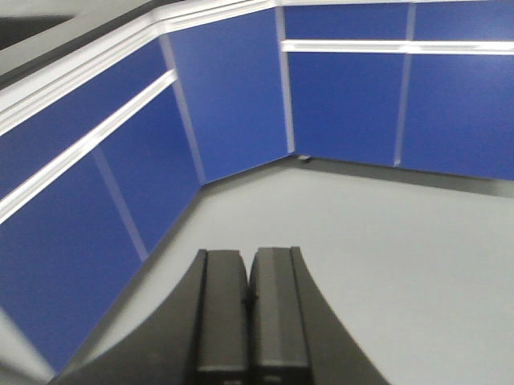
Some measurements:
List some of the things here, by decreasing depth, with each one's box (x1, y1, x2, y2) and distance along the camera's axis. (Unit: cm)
- blue kitchen cabinet: [289, 53, 403, 165], 136.2 cm
- blue kitchen cabinet: [169, 10, 288, 181], 129.2 cm
- blue kitchen cabinet: [401, 55, 514, 179], 124.0 cm
- blue kitchen cabinet: [284, 3, 409, 40], 116.3 cm
- blue kitchen cabinet: [100, 87, 200, 252], 116.1 cm
- blue kitchen cabinet: [414, 0, 514, 41], 106.9 cm
- blue kitchen cabinet: [0, 156, 141, 371], 92.2 cm
- blue kitchen cabinet: [0, 40, 166, 198], 81.0 cm

